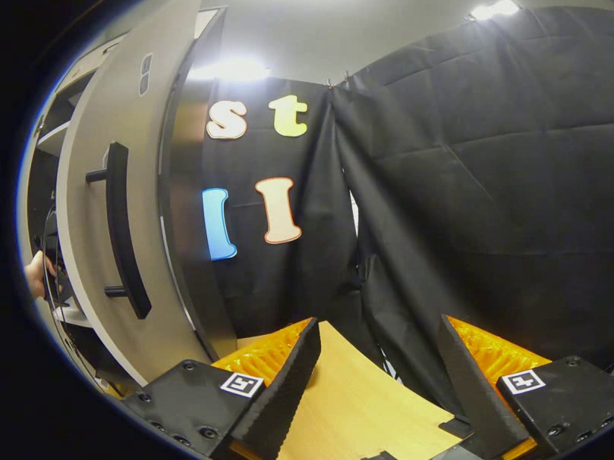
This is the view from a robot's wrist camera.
Input: Compute the depth of point <562, 101> in camera coordinates. I need it in cm. A rough figure will do.
Output: 22
Input: Point <436, 306> or point <338, 222>: which one is farther away from the camera?
Output: point <338, 222>
Input: What's the camera's distance to point <554, 308>? I need it in cm. A rough figure will do.
Output: 32
Input: Determine whether point <416, 337> is located at a distance greater than 100 centimeters from the camera. Return a boolean.
Output: False
Input: Could you work out the distance between point <436, 306> and point <562, 101>? I need it in cm. A rough figure will do.
Output: 78
Input: Please tell me whether point <179, 240> or point <225, 136> is farther from the camera.
Output: point <225, 136>
Input: Measure the straight-line distance from point <179, 240> to point <225, 136>. I need it in cm. A rough figure will do.
Output: 75
